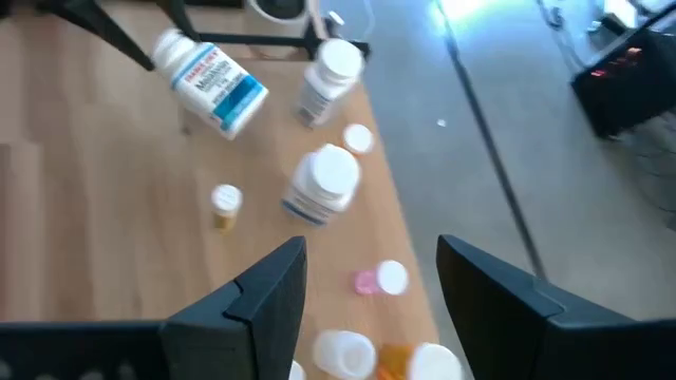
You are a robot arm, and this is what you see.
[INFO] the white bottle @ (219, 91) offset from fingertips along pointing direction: 190 millimeters
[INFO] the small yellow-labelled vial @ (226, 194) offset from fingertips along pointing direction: 122 millimeters
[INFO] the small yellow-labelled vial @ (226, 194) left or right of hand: Left
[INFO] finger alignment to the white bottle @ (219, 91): Left 113 millimeters; up 34 millimeters
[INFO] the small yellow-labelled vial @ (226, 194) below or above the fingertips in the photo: Above
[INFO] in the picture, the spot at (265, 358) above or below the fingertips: Below
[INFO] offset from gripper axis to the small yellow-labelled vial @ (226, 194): Left 92 millimeters; down 29 millimeters
